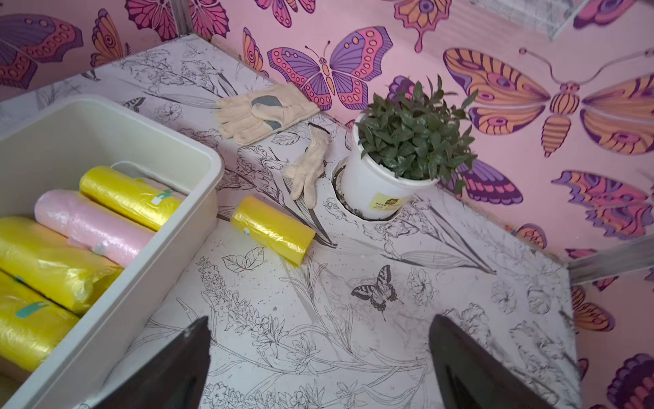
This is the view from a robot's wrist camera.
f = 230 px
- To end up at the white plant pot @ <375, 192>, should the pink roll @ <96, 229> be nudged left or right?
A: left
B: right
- B
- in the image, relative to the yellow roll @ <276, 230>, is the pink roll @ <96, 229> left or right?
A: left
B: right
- A
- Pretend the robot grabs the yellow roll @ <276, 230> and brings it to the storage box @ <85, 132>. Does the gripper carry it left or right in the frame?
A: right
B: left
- B
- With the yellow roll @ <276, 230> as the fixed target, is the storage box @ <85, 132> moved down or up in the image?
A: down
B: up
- A
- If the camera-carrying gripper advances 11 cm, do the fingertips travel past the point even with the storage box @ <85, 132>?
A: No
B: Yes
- A
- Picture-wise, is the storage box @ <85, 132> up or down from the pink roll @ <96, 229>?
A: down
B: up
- B
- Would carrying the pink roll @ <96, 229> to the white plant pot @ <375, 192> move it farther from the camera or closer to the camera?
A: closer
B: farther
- B
